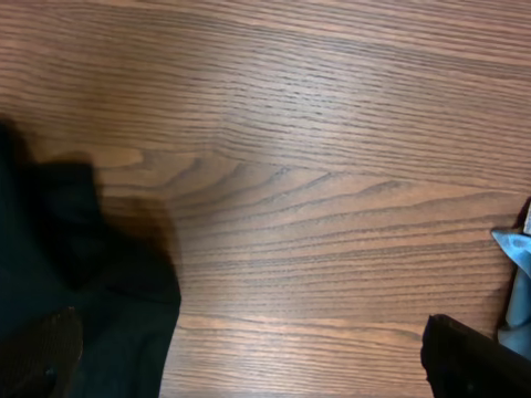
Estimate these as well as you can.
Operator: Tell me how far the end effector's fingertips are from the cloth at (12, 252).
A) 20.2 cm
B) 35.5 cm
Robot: A
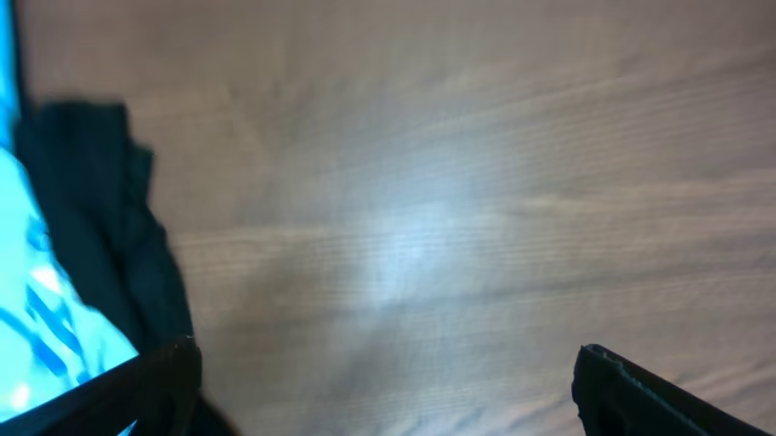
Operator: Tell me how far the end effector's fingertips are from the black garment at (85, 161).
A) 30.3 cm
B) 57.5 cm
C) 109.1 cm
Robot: A
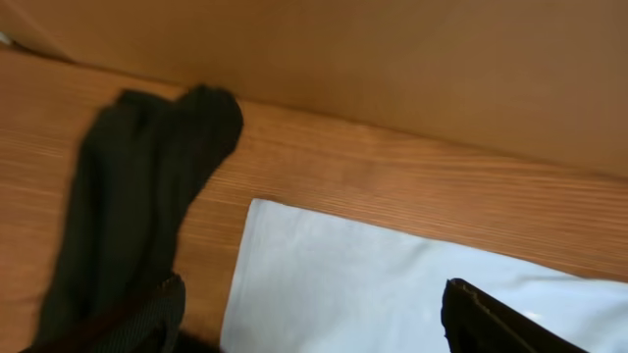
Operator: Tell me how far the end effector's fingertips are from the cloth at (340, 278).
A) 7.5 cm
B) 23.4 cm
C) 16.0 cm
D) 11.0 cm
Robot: B
